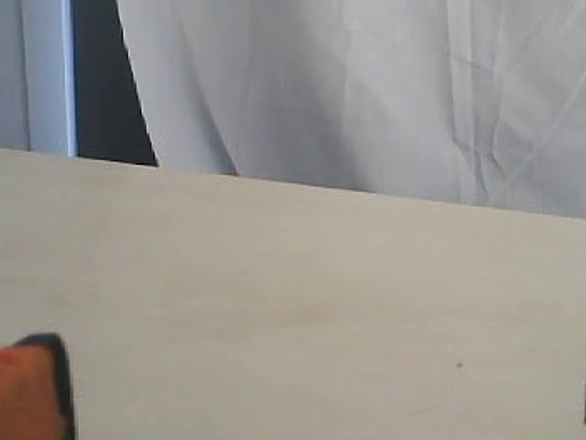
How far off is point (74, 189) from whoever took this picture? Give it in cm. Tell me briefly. I'd estimate 64.7 cm.
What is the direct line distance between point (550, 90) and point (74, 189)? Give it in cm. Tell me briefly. Somewhere around 44.6 cm.
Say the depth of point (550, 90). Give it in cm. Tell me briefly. Roughly 77.1 cm from the viewpoint.
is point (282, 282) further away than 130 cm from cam nope
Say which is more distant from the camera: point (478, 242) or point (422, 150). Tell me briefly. Point (422, 150), by depth.
